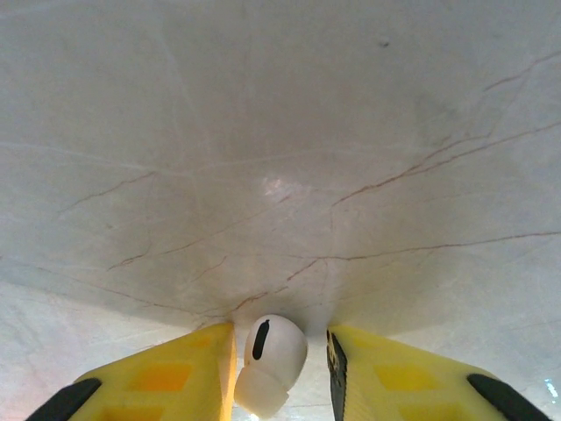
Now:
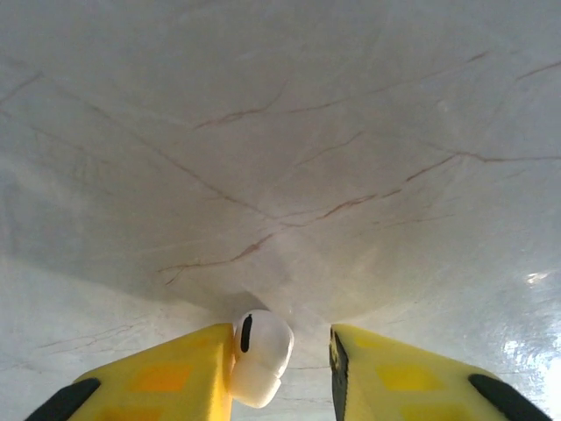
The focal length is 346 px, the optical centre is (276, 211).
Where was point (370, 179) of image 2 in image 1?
[256, 282]
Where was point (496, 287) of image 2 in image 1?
[438, 342]
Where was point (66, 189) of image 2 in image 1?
[50, 310]
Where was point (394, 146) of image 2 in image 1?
[259, 261]
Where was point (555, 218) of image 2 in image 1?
[457, 289]
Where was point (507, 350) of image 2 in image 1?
hidden
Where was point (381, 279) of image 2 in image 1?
[318, 344]
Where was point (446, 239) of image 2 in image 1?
[356, 313]
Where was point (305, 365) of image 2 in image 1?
[296, 404]
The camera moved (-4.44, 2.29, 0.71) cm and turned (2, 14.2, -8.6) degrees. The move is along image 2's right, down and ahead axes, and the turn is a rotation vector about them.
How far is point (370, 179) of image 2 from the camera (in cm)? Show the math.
In image 1: (256, 282)
Lens distortion: small
With the camera's turn undone = (256, 282) rotated by (-2, -14.2, 8.6) degrees = (154, 288)
Parallax in x = 154 - 370 = -216 px
Pixels from centre = 154 - 276 = -122 px
Depth = (focal length * move right - pixels from centre * move ahead) / parallax = (346 * (-4.44) - (-122) * 0.71) / (-216) = (-1536.24 - (-86.62)) / (-216) = -1449.62 / (-216) = 6.7 cm
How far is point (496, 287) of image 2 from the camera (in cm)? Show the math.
In image 1: (438, 342)
Lens distortion: small
With the camera's turn undone = (438, 342) rotated by (-2, -14.2, 8.6) degrees = (324, 361)
Parallax in x = 324 - 496 = -172 px
Pixels from centre = 324 - 276 = 48 px
Depth = (focal length * move right - pixels from centre * move ahead) / parallax = (346 * (-4.44) - 48 * 0.71) / (-172) = (-1536.24 - 34.08) / (-172) = -1570.32 / (-172) = 9.1 cm
